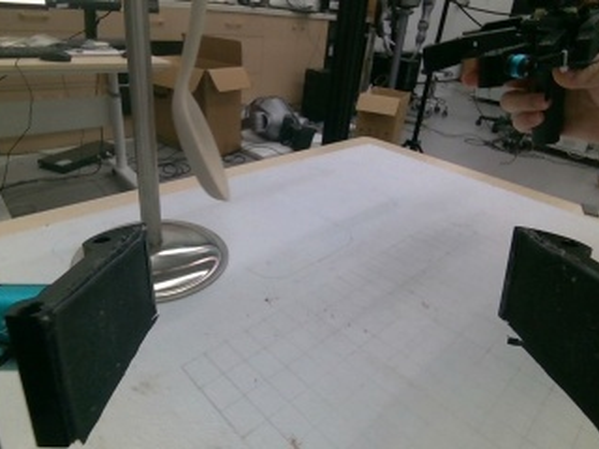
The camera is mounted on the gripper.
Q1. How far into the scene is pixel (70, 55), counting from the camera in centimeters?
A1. I'd estimate 145 cm.

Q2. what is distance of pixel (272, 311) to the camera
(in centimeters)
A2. Roughly 35 cm from the viewpoint.

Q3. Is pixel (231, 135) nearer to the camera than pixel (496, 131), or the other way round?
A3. Should be pixel (231, 135).

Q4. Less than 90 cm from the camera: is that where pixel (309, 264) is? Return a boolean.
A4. True

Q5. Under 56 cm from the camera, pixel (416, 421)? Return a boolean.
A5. True

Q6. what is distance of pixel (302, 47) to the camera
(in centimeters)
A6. It's about 341 cm away.

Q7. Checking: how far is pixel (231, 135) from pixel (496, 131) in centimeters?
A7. Roughly 240 cm.

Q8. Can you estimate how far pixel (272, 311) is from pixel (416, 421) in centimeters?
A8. Estimated: 14 cm.

